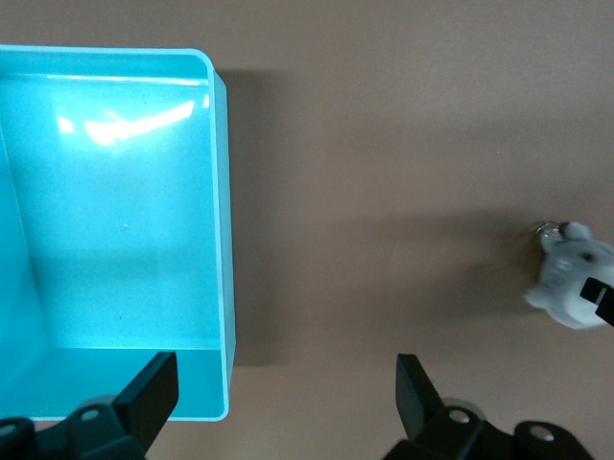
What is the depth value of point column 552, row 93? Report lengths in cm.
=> around 36.6 cm
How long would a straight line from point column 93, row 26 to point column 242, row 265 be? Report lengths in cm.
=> around 26.6 cm
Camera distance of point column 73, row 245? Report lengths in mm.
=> around 397 mm
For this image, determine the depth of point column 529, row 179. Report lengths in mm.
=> around 392 mm
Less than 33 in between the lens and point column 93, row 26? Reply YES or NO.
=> YES
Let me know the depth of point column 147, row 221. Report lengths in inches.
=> around 15.4 in
